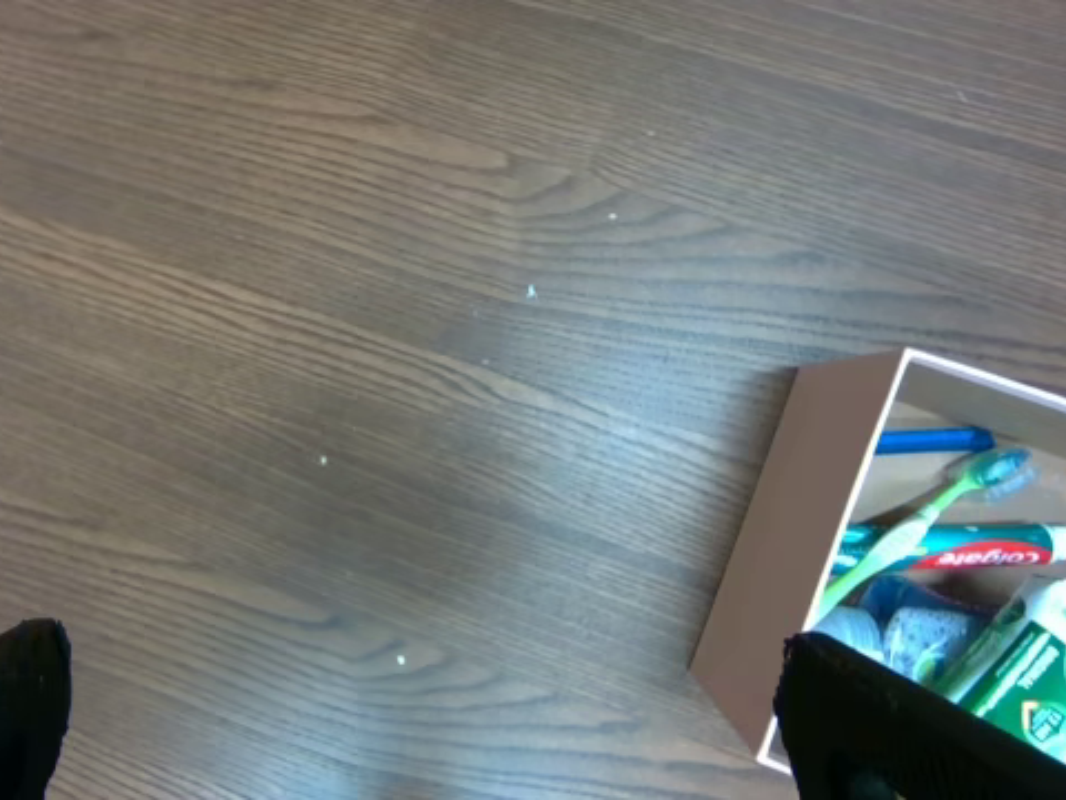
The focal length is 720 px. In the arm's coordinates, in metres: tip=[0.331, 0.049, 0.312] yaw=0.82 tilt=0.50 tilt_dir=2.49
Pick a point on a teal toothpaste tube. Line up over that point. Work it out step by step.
Teal toothpaste tube: pixel (958, 545)
Going straight down, the gripper lands at: (457, 484)
Error right in the picture ~ 0.264 m
Error up in the picture ~ -0.027 m
Picture right, in the arm's axes = (cos(yaw), sin(yaw)) = (cos(0.82), sin(0.82)) = (0.682, 0.731)
Picture up, in the arm's axes = (-sin(yaw), cos(yaw)) = (-0.731, 0.682)
Move = error right * picture right + error up * picture up = 0.264 * (0.682, 0.731) + (-0.027) * (-0.731, 0.682) = (0.200, 0.175) m
New position = tip + move = (0.331, 0.049) + (0.200, 0.175) = (0.531, 0.224) m
Length of the move = sqrt(0.200**2 + 0.175**2) = 0.266 m
Lined up before moving (within 0.02 m)? 0.266 >= 0.02, so no
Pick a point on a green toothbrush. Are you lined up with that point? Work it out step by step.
Green toothbrush: pixel (993, 470)
Going straight down, the gripper lands at: (457, 484)
Error right in the picture ~ 0.283 m
Error up in the picture ~ 0.013 m
Picture right, in the arm's axes = (cos(yaw), sin(yaw)) = (cos(0.82), sin(0.82)) = (0.682, 0.731)
Picture up, in the arm's axes = (-sin(yaw), cos(yaw)) = (-0.731, 0.682)
Move = error right * picture right + error up * picture up = 0.283 * (0.682, 0.731) + 0.013 * (-0.731, 0.682) = (0.184, 0.216) m
New position = tip + move = (0.331, 0.049) + (0.184, 0.216) = (0.515, 0.265) m
Length of the move = sqrt(0.184**2 + 0.216**2) = 0.284 m
Lined up (within 0.02 m)? 0.284 >= 0.02, so no
